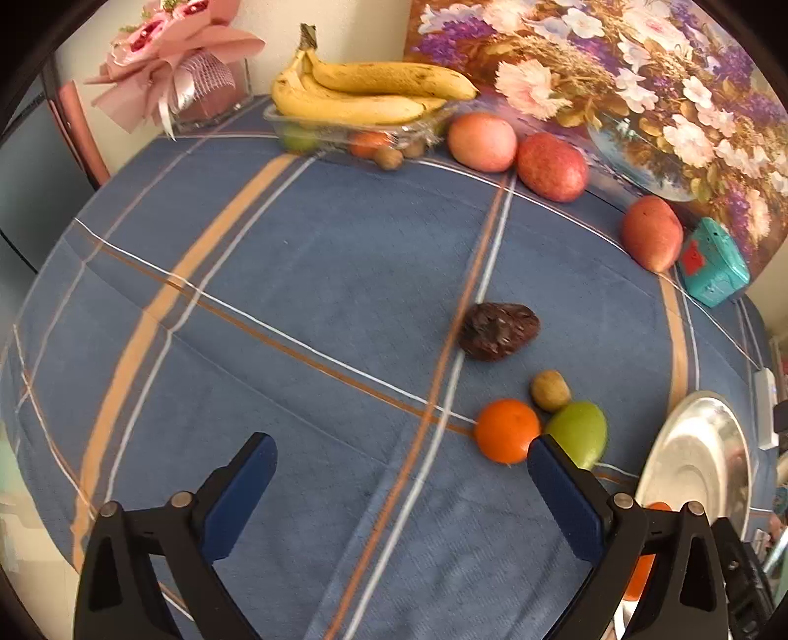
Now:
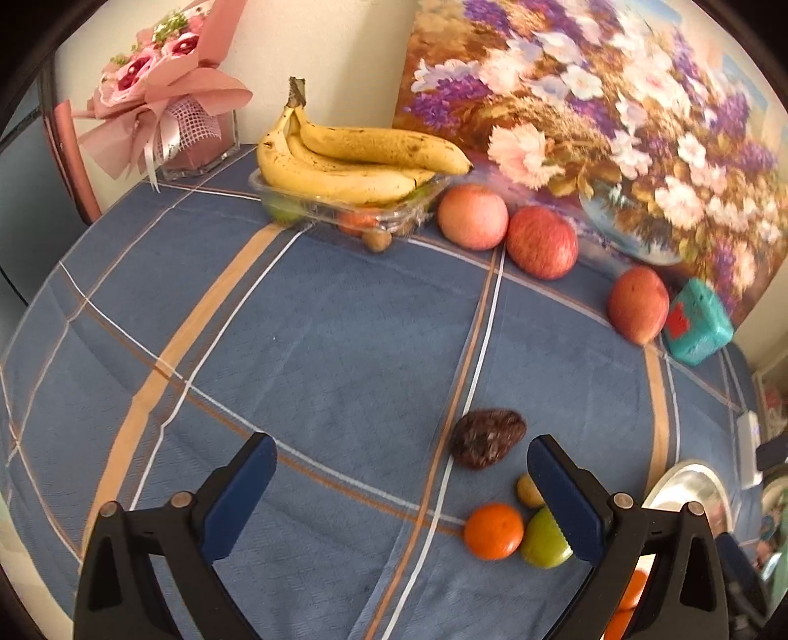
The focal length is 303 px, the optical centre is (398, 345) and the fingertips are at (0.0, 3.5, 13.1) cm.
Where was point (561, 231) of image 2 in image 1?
[569, 154]
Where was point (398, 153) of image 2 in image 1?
[406, 82]
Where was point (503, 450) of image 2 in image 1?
[515, 339]
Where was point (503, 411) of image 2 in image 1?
[515, 306]
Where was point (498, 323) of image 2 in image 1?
[508, 232]
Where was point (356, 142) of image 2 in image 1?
[367, 74]
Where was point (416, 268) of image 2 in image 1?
[426, 183]
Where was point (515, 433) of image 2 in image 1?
[528, 327]
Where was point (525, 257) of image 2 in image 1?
[534, 178]
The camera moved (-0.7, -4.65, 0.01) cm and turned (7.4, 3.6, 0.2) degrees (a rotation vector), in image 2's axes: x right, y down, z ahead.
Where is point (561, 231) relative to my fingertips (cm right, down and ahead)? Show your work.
Match in image 1: (569, 154)
Lens distortion: too large to triangulate
Depth: about 24.8 cm
Right of the camera: about 15.8 cm
Down from the camera: about -11.1 cm
From the fingertips = (right, down, depth) - fingertips = (15.8, -11.1, 24.8) - (0.0, 3.5, 13.1) = (15.8, -14.6, 11.7) cm
Between the fingers? no
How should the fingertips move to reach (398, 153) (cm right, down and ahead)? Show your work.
Match in image 1: (406, 82)
Lens distortion: too large to triangulate
Depth: about 23.4 cm
Right of the camera: about -0.1 cm
Down from the camera: about -17.4 cm
From the fingertips = (right, down, depth) - fingertips = (-0.1, -17.4, 23.4) - (0.0, 3.5, 13.1) = (-0.1, -20.9, 10.3) cm
Between the fingers? no
